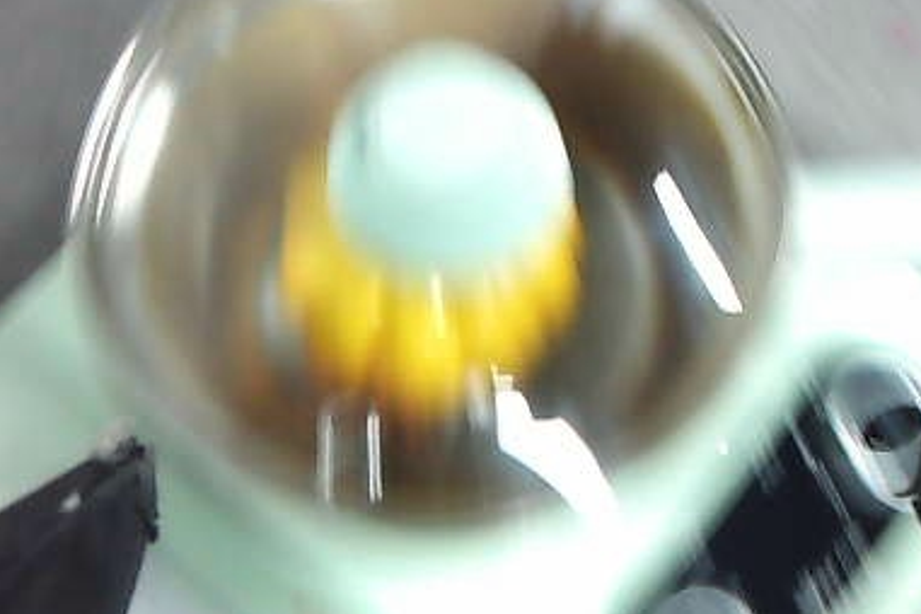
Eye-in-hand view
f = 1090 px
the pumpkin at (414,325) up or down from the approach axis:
down
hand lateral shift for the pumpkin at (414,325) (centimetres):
left by 2.8
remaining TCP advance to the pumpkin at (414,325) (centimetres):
10.8
